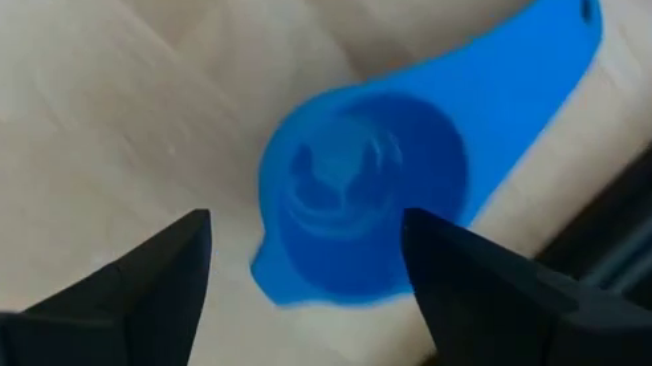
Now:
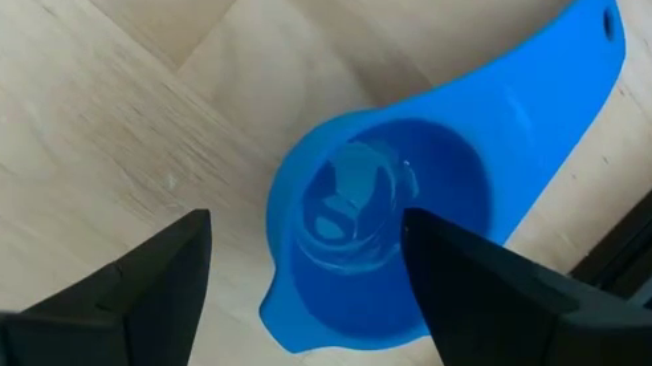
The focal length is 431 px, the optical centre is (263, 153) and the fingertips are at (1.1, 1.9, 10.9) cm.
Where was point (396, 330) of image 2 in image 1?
[380, 291]
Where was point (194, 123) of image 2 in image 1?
[192, 95]
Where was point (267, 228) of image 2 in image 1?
[259, 196]
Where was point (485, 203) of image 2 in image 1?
[463, 177]
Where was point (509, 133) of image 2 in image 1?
[486, 108]
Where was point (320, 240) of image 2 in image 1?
[308, 206]
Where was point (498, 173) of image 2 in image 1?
[476, 148]
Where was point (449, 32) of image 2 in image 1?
[435, 12]
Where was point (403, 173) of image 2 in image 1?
[388, 145]
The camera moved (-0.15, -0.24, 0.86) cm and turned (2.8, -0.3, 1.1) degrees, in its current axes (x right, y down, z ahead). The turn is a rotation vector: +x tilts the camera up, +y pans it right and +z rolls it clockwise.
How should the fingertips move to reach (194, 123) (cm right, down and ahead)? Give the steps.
In image 1: (192, 95)
Lens distortion: small
Without the rotation = (192, 95) rotated by (-2.8, 0.3, -1.1) degrees = (194, 118)
Shift in y = 118 - 123 = -5 px, too small to triangulate
Depth ~ 12.0 cm
Right of the camera = (x - centre x) * depth / focal length = (194 - 263) * 12.0 / 431 = -1.9 cm
Down from the camera = (y - centre y) * depth / focal length = (123 - 153) * 12.0 / 431 = -0.8 cm
From the fingertips = (right, down, depth) - fingertips = (-1.9, -0.8, 12.0) - (1.1, 1.9, 10.9) = (-3.0, -2.7, 1.1) cm
If I closed now, would that point be between the fingertips? no
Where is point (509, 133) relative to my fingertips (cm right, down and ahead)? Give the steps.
In image 1: (486, 108)
Lens distortion: small
Without the rotation = (486, 108) rotated by (-2.8, 0.3, -1.1) degrees = (487, 125)
Shift in x = 487 - 509 = -22 px
Pixels from centre = 487 - 263 = 224 px
Depth = (focal length * move right - pixels from centre * move ahead) / shift = (431 * (-0.15) - 224 * 0.86) / (-22) = (-64.65 - 192.64) / (-22) = -257.29 / (-22) = 11.7 cm
Right of the camera = (x - centre x) * depth / focal length = (509 - 263) * 11.7 / 431 = 6.7 cm
Down from the camera = (y - centre y) * depth / focal length = (133 - 153) * 11.7 / 431 = -0.5 cm
From the fingertips = (right, down, depth) - fingertips = (6.7, -0.5, 11.7) - (1.1, 1.9, 10.9) = (5.6, -2.4, 0.8) cm
If I closed now, would that point be between the fingertips? no
